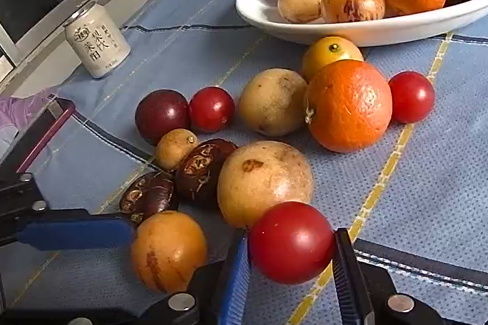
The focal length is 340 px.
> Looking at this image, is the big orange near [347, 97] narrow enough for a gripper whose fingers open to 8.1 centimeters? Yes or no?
Yes.
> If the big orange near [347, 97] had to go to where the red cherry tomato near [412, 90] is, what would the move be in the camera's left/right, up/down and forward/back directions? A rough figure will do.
4 centimeters to the right / 1 centimeter up / 1 centimeter forward.
